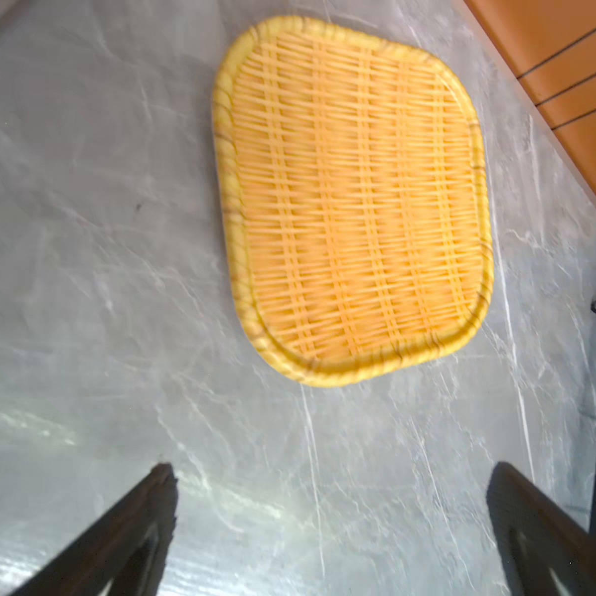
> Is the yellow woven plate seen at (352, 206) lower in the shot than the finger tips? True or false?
False
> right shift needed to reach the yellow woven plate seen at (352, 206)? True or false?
True
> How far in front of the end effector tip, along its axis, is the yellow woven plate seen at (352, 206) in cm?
16.0 centimeters
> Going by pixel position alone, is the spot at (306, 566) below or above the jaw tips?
Below
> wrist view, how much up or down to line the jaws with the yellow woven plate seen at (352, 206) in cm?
3.6 centimeters up
